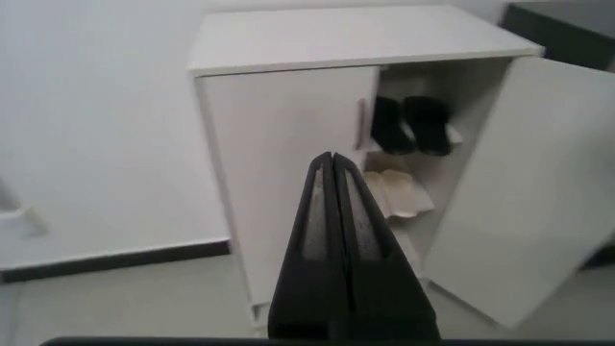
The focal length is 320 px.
From the surface at (x=101, y=175) to the surface at (x=381, y=55) it is 68.0 centimetres.
Of the surface at (x=101, y=175) and the surface at (x=220, y=64), the more distant from the viewpoint is the surface at (x=101, y=175).
The real-world distance between the surface at (x=140, y=115) and the surface at (x=220, y=64) is approximately 38.2 centimetres.
Comparing how far the surface at (x=303, y=16) and the surface at (x=48, y=141) are from the camera, the nearer is the surface at (x=303, y=16).
The picture puts the surface at (x=140, y=115) at a depth of 65.4 centimetres.
Straight-line distance, the surface at (x=526, y=129) to the surface at (x=48, y=141): 90.0 centimetres.
